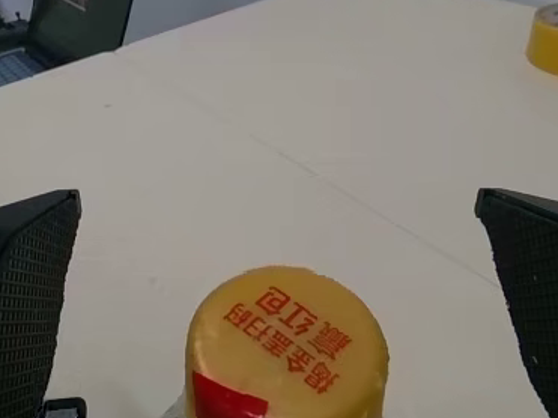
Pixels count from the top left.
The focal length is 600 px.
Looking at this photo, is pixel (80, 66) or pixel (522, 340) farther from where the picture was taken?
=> Pixel (80, 66), by depth.
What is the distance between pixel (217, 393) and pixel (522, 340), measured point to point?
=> Around 1.8 inches.
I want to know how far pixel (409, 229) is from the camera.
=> Estimated at 14.6 inches.
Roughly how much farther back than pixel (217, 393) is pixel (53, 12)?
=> About 32.8 inches.
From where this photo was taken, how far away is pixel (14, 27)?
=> 37.9 inches from the camera.
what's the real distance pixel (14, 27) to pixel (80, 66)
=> The distance is about 17.9 inches.
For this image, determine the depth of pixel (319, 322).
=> I'd estimate 3.8 inches.
